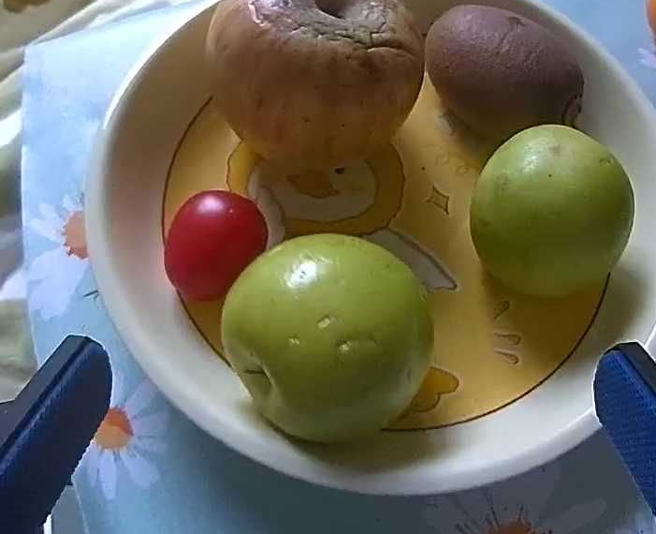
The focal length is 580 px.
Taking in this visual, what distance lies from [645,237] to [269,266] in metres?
0.130

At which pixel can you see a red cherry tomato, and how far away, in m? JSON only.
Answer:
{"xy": [215, 243], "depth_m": 0.168}

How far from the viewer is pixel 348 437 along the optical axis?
0.141 metres

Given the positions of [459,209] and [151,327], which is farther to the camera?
[459,209]

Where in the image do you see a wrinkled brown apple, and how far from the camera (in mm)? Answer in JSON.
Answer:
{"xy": [313, 60], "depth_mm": 151}

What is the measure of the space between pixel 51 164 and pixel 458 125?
16.4 cm

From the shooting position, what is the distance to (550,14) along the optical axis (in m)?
0.203

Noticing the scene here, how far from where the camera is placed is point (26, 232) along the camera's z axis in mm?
199

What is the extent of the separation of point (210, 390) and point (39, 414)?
0.066 metres

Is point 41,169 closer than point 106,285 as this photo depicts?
No

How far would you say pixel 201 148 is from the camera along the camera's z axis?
0.206m

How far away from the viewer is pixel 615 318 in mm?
171

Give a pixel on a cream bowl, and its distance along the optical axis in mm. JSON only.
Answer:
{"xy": [136, 130], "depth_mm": 186}

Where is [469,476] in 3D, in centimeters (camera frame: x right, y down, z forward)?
(3.4, 5.3, 13.6)

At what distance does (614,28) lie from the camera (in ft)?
0.829

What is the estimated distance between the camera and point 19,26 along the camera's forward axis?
478 millimetres

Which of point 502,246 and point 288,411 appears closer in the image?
point 288,411

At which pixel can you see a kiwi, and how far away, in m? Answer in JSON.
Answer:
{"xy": [501, 69], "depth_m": 0.185}

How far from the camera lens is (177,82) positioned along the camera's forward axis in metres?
0.200

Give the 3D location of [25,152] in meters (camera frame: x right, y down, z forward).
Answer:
(-0.127, -0.044, 0.215)

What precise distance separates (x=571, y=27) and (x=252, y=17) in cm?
13.0
